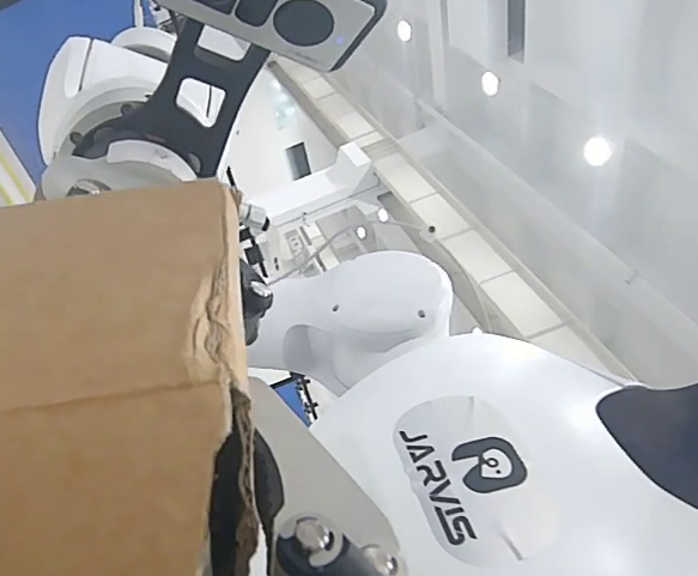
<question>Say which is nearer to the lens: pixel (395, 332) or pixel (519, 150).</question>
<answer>pixel (395, 332)</answer>
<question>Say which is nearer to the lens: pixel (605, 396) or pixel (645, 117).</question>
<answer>pixel (605, 396)</answer>
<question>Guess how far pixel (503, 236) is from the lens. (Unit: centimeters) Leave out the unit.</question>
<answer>684</answer>
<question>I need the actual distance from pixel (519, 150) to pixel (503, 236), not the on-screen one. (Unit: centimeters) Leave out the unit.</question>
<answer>91</answer>
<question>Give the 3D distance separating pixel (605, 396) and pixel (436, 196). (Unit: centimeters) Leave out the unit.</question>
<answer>741</answer>
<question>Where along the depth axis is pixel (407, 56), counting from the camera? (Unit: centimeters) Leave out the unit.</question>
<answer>736</answer>
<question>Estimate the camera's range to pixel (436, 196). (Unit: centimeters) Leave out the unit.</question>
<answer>761</answer>
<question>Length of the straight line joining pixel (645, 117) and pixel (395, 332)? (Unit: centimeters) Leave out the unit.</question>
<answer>559</answer>
